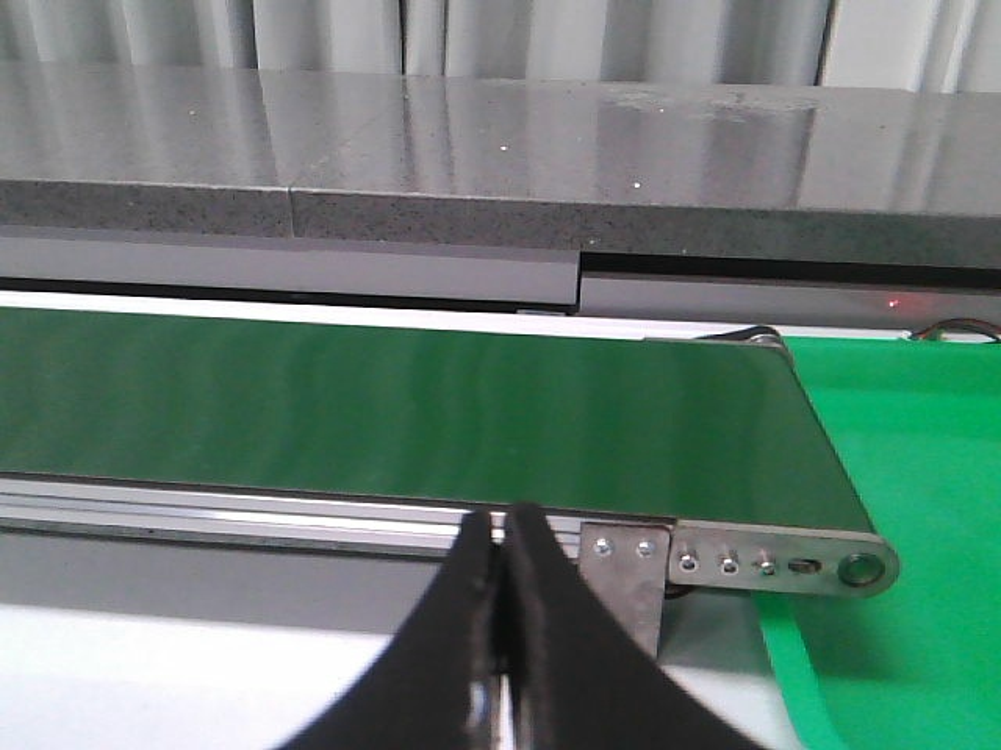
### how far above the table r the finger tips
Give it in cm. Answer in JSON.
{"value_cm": 17.5}

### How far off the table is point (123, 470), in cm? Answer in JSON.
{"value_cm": 6.9}

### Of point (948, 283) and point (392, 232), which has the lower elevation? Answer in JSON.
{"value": "point (948, 283)"}

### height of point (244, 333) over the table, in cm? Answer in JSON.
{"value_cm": 6.9}

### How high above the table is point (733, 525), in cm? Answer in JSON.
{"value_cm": 7.0}

